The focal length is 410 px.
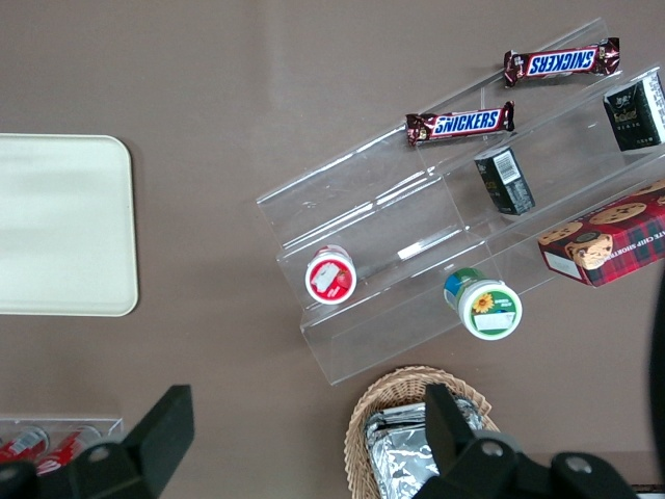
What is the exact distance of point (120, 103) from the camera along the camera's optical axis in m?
0.56

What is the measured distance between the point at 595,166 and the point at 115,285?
2.243 feet

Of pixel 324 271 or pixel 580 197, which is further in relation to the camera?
pixel 580 197

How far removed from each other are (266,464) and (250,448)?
35 millimetres

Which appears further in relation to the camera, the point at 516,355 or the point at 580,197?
the point at 516,355

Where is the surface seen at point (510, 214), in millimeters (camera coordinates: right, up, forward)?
(197, 36, 474)

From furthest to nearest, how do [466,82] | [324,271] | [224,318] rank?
1. [224,318]
2. [466,82]
3. [324,271]

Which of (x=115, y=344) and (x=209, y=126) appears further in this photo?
(x=115, y=344)

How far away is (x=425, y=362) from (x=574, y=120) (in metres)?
0.39

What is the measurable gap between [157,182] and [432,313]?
0.41 meters

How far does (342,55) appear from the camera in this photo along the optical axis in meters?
0.54

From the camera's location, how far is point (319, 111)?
0.55 m

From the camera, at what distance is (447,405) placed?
4.84 inches

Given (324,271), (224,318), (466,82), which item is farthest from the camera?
(224,318)

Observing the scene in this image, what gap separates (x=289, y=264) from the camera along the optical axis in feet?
1.88

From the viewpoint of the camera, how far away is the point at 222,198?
0.57 m

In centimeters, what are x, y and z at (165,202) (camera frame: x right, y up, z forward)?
(-24.1, 6.2, 57.6)

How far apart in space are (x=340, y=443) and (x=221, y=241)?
13.95 inches

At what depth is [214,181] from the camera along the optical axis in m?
0.57

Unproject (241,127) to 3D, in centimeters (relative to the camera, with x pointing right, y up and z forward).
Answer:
(-13.1, 16.1, 55.6)

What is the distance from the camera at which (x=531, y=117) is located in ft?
1.79

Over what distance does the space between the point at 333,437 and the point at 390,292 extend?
0.804 ft

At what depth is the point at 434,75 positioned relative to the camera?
1.773 feet
